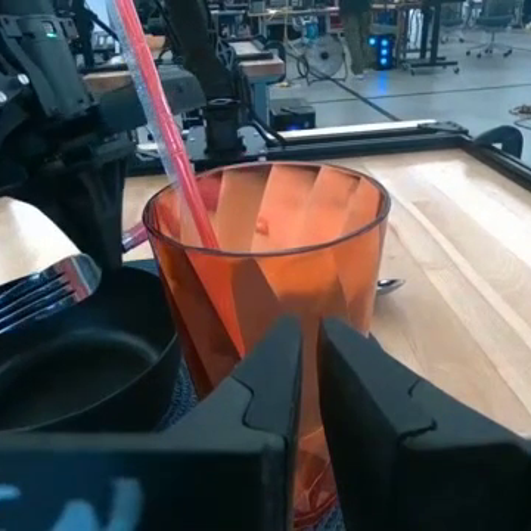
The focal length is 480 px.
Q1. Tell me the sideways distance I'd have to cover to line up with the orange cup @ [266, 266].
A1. left by 1.0cm

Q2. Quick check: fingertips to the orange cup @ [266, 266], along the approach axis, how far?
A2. 3.3cm

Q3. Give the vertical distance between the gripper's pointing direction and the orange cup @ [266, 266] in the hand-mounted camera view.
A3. up by 0.7cm

